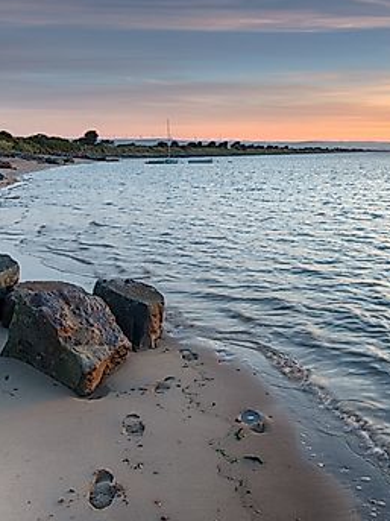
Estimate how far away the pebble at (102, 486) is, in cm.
459.8
